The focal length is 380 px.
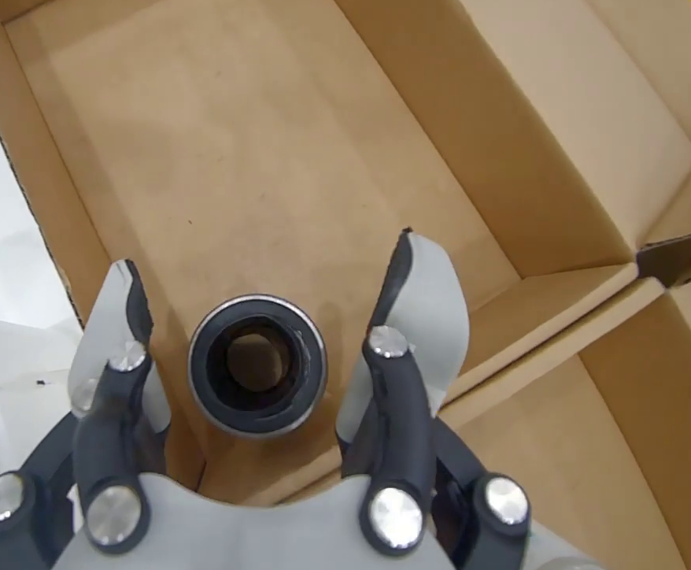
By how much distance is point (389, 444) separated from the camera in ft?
0.241

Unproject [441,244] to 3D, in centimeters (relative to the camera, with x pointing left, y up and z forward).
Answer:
(-5.3, 2.4, 22.5)

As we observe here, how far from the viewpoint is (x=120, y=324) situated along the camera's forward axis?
9.1 cm

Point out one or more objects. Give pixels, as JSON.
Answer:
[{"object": "black-and-steel bearing ring", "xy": [256, 368]}]

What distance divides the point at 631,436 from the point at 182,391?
0.801 ft

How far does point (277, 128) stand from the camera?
8.44 inches

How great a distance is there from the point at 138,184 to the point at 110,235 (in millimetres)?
33

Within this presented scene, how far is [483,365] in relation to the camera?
153 millimetres

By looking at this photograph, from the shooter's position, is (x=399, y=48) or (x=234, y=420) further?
(x=399, y=48)

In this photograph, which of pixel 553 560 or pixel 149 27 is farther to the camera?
pixel 149 27

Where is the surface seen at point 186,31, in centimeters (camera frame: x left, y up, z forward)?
(9.8, 16.0, 21.0)

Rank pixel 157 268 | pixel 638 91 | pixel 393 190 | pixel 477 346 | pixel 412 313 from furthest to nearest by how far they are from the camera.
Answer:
pixel 638 91 > pixel 393 190 > pixel 157 268 > pixel 477 346 > pixel 412 313

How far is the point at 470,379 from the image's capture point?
152 millimetres

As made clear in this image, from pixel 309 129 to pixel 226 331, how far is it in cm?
13.9

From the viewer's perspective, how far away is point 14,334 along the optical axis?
17.7cm

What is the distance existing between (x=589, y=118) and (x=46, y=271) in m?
0.290

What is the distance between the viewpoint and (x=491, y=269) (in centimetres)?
22.9

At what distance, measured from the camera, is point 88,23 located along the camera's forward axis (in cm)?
19.8
